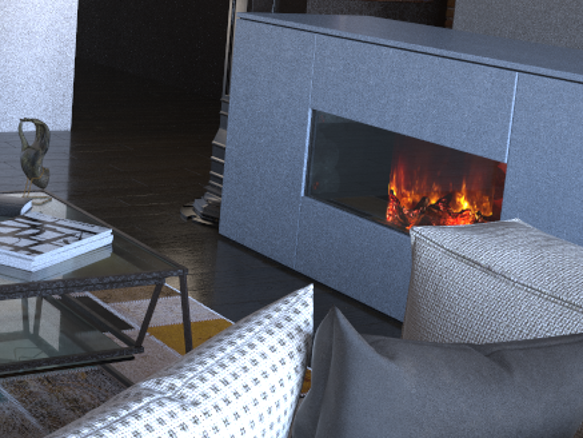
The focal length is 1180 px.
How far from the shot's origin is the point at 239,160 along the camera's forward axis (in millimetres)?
4288

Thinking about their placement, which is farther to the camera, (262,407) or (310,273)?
(310,273)

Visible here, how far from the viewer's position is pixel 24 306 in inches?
112

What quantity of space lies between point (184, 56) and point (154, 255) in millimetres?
5710

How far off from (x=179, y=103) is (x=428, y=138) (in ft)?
14.1

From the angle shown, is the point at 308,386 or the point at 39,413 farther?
the point at 308,386

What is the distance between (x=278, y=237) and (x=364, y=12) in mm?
3474

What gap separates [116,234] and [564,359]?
1568 mm

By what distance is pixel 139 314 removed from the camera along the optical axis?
3462 millimetres

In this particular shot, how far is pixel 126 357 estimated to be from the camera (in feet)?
8.54

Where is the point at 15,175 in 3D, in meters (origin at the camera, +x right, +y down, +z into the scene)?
(-1.21, -0.19, 5.12)

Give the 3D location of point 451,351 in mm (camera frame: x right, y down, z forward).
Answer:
(166, 138, 1275)

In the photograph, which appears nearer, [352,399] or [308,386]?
[352,399]

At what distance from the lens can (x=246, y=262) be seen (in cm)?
414

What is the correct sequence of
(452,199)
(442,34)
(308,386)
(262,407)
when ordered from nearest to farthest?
(262,407), (308,386), (452,199), (442,34)

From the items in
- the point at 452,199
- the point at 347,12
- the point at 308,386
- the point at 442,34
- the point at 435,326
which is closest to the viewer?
the point at 435,326

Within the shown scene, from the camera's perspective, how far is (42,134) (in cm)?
297

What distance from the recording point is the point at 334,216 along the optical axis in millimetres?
3863

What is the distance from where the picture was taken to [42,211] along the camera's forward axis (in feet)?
9.58

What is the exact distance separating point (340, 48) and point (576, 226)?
3.46 ft

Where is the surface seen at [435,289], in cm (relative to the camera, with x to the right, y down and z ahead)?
(24, 12, 203)

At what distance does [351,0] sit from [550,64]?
411 cm

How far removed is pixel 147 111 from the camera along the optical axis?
7.15m
